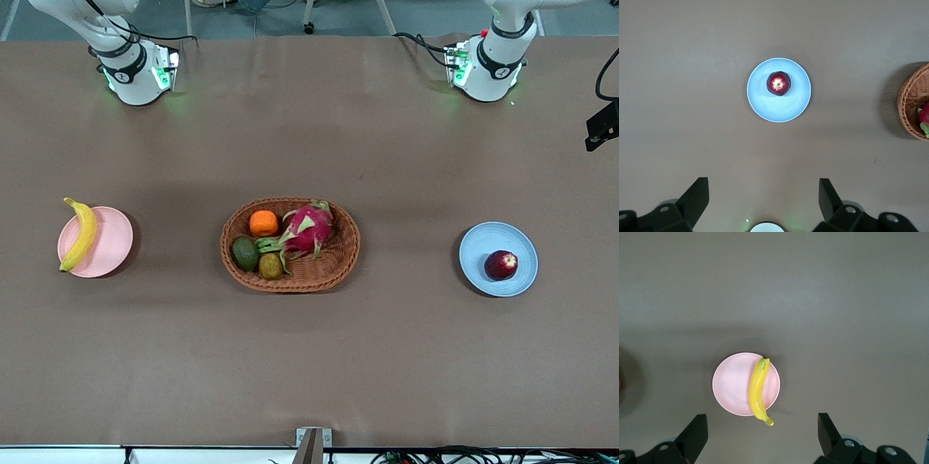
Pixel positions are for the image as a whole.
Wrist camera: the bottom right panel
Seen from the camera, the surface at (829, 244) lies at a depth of 519 mm.
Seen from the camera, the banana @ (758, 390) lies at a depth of 535 mm.
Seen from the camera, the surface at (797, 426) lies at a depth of 612 mm.
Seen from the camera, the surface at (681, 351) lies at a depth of 542 mm.
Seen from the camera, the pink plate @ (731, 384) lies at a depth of 563 mm.
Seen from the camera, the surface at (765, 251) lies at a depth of 510 mm.
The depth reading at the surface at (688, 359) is 547 mm.
